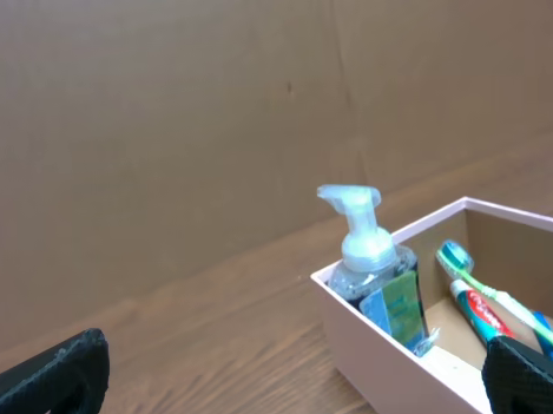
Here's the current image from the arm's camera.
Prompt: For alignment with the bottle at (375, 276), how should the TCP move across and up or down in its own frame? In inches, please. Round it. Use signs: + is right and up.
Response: (2, -4)

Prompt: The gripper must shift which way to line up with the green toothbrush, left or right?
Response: right

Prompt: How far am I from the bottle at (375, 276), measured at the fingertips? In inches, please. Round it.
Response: 8

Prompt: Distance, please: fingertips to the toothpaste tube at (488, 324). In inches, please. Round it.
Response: 12

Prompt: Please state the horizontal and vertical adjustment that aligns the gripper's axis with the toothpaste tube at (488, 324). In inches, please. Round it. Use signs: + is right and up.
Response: (7, -6)

